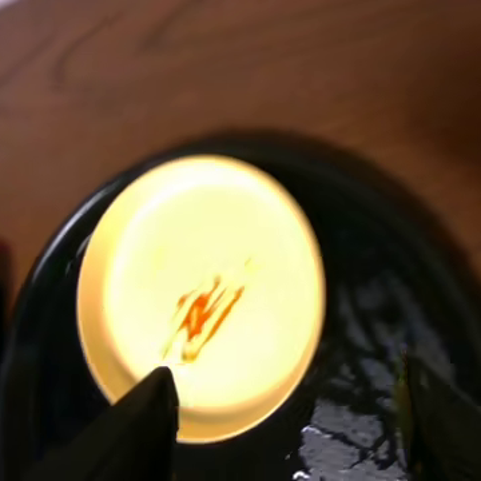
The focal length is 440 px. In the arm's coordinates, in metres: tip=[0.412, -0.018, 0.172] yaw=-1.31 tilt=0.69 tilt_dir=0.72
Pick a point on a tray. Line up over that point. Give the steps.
Tray: pixel (380, 336)
Spot straight below the gripper: (378, 348)
Gap right in the image ≈ 0.001 m
Gap up in the image ≈ 0.008 m
Image right, in the arm's axes = (cos(yaw), sin(yaw)) = (cos(-1.31), sin(-1.31)) = (0.258, -0.966)
Image up, in the arm's axes = (-sin(yaw), cos(yaw)) = (0.966, 0.258)
Move = gap right * image right + gap up * image up = 0.001 * (0.258, -0.966) + 0.008 * (0.966, 0.258) = (0.008, 0.001) m
New position = tip + move = (0.412, -0.018) + (0.008, 0.001) = (0.420, -0.017) m
Length of the move = sqrt(0.008^2 + 0.001^2) = 0.008 m
Lined up already (within 0.02 m)? 0.008 < 0.02, so yes
